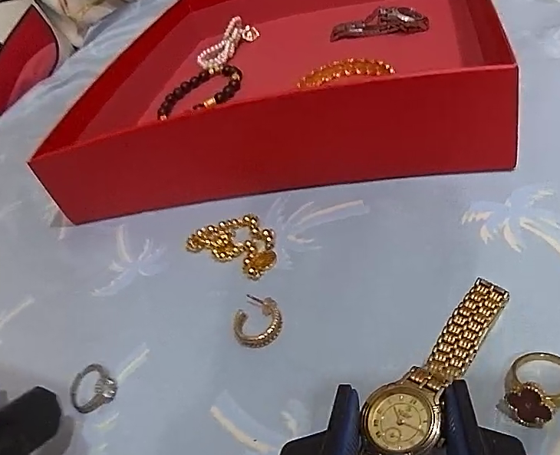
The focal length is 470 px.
Depth-wise, the surface at (120,203) exceeds the surface at (425,375) by 11.7 cm.
Between the surface at (349,431) and the surface at (302,268), the lens is nearest to the surface at (349,431).
The surface at (383,119) lies at roughly 17.7 cm from the camera.
Between the surface at (368,169) and the surface at (527,394), the one more in the foreground is the surface at (527,394).
distance from the surface at (120,203) to the surface at (527,394) is roughly 20.8 cm
The surface at (383,119) lies at a distance from the surface at (302,268) of about 6.5 cm.
The distance separating the surface at (425,375) and the surface at (349,431) is roughly 3.7 cm.
